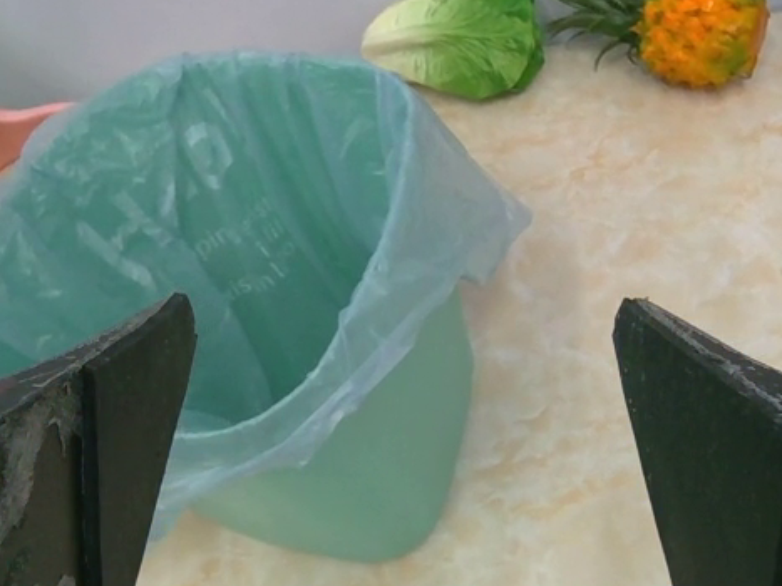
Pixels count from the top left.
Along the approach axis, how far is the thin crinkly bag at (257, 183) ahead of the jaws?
219 mm
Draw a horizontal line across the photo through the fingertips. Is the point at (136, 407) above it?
no
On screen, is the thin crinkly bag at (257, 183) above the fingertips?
yes
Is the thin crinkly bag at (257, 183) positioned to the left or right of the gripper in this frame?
left
